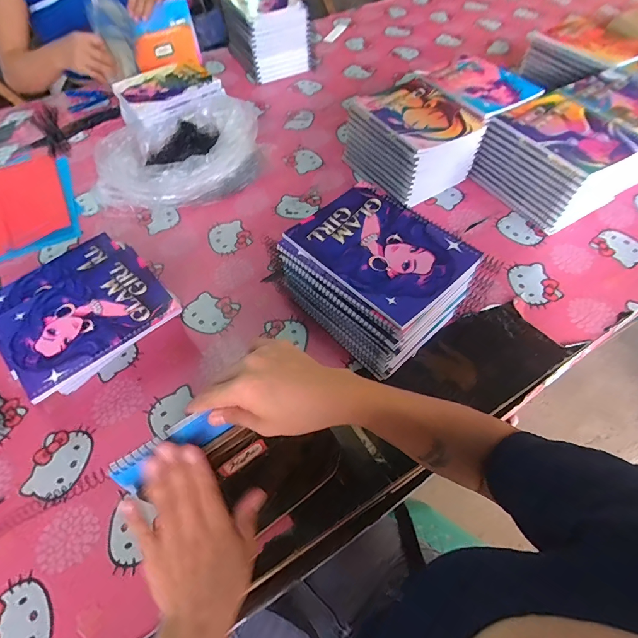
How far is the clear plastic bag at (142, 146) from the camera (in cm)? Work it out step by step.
Endpoints: (96, 187), (257, 133)
Actual size: about 34.0 cm
Size in pixels = sqrt((257 - 96)^2 + (187 - 133)^2) = 170 px
Focal length: about 380 px
Distance from the camera = focal length * actual size / size in pixels = 380 * 34.0 / 170 = 76.0 cm
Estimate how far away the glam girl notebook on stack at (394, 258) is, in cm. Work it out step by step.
Endpoints: (324, 206), (443, 296)
Actual size: about 18.0 cm
Size in pixels = sqrt((443 - 324)^2 + (296 - 206)^2) = 149 px
Distance from the camera = focal length * actual size / size in pixels = 380 * 18.0 / 149 = 45.9 cm
